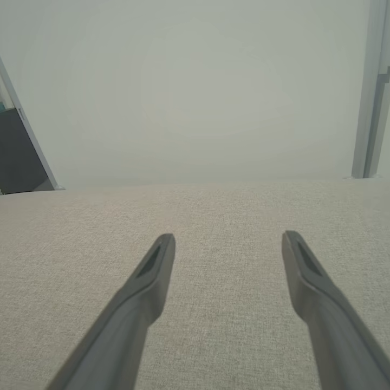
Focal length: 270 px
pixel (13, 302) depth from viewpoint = 27.8 centimeters
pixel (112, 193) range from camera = 51.1 centimeters
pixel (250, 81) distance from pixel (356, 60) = 24.3 centimeters
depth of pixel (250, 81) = 67.3 centimeters
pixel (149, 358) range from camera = 19.7 centimeters
